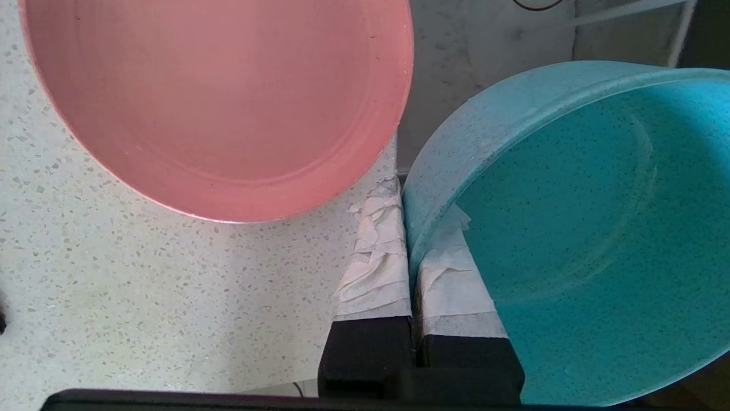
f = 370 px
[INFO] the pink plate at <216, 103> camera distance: 232 millimetres
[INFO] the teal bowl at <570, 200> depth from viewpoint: 161 millimetres
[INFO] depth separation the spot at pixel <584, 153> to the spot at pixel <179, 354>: 146 millimetres
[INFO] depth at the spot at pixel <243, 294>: 290 millimetres
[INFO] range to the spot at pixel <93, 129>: 207 millimetres
